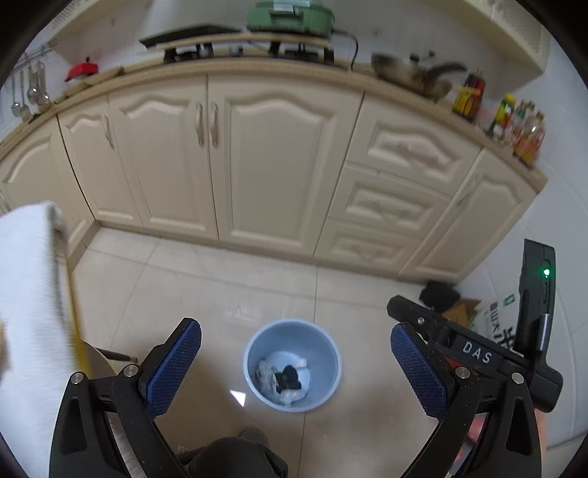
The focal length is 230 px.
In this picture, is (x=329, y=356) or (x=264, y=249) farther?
(x=264, y=249)

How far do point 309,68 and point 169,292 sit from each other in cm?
84.1

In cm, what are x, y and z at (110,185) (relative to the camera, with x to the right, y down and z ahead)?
(-68.6, -27.5, 64.6)

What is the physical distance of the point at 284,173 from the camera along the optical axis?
57.7cm

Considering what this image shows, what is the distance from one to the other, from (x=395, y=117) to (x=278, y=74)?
26.3 cm

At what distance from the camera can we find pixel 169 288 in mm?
808

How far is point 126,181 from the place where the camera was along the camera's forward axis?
0.632m

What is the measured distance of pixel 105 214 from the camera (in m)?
0.770

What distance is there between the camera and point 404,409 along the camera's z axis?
0.651 m

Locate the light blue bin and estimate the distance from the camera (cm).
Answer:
(292, 364), 66.1 cm

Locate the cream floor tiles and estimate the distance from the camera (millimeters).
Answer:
(183, 279), 841 millimeters

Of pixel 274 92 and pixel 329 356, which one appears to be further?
pixel 329 356

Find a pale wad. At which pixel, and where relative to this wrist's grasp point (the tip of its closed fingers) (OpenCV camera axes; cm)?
[292, 395], offset (-0.4, 36.6, 48.0)

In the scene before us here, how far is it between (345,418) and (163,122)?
1026 mm

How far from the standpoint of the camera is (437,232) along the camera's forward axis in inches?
25.29

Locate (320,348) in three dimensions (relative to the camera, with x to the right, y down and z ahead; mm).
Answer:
(75, 254, 635)

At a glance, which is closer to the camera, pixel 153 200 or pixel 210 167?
pixel 210 167

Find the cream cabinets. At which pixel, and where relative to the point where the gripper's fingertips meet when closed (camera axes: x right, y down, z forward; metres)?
[272,158], offset (-0.054, -0.282, 0.414)

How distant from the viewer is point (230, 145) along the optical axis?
0.522 m

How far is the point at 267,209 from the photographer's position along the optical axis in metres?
0.684

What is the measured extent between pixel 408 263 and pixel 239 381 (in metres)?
0.700
